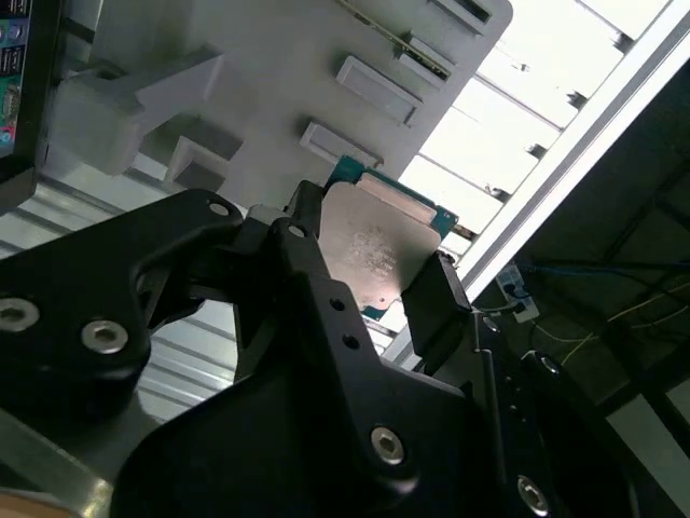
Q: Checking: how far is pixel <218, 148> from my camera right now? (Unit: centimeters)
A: around 27.3cm
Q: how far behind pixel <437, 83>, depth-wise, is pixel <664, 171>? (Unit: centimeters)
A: around 89.0cm
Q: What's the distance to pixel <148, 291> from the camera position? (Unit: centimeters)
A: around 8.3cm
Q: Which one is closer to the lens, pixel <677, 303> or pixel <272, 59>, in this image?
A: pixel <272, 59>
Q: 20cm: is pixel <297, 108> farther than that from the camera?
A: yes
